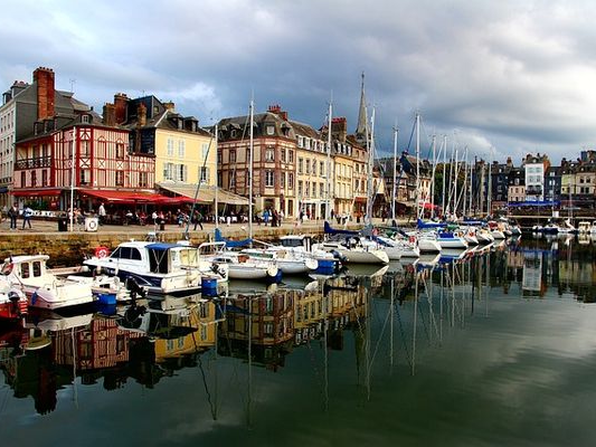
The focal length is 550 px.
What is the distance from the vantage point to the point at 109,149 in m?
36.5

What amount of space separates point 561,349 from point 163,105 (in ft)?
120

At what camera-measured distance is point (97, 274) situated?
1903 centimetres

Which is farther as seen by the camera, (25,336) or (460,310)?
(460,310)

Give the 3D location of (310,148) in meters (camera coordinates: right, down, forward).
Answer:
(1.14, -6.99, 50.61)

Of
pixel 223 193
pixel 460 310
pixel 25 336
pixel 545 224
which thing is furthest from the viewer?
pixel 545 224

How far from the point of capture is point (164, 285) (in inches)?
732

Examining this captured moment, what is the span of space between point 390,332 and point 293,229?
22.2 metres

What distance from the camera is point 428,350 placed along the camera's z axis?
13148 mm

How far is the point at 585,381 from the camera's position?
10.8 m

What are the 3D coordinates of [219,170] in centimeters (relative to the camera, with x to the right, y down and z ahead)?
(-688, -467, 4817)

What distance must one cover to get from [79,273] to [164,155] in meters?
21.8

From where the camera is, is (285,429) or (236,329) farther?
(236,329)

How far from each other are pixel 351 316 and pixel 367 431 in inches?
330

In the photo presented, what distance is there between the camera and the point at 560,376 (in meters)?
11.1

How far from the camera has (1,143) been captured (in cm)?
4620

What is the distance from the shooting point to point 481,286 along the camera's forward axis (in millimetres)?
23304

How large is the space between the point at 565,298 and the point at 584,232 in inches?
2091

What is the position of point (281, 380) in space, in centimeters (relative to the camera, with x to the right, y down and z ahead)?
(-33, 310, 1080)

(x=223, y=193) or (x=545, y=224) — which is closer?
(x=223, y=193)

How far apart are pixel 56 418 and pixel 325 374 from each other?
5.03 meters

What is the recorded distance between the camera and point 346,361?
1211 cm

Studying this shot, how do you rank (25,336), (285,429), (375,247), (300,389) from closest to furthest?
(285,429), (300,389), (25,336), (375,247)
